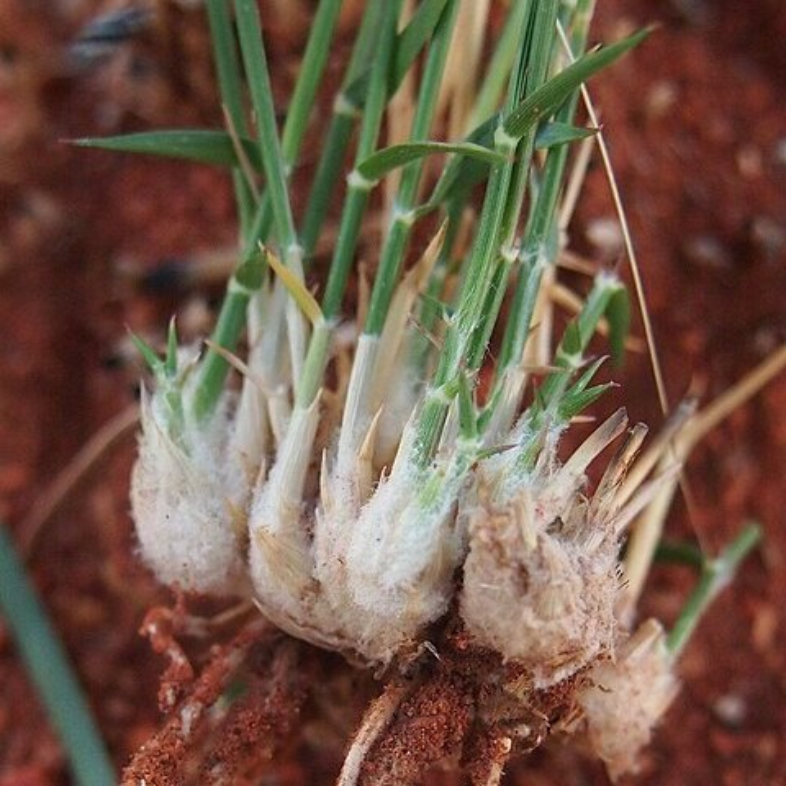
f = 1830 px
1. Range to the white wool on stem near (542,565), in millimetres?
128 mm
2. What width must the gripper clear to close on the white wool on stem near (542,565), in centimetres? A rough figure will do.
1 cm
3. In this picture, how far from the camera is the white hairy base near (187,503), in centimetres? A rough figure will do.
14 cm
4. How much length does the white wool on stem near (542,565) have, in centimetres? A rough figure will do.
2 cm
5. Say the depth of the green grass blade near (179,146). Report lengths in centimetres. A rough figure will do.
15 cm
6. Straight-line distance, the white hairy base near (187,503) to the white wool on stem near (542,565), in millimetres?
31 mm
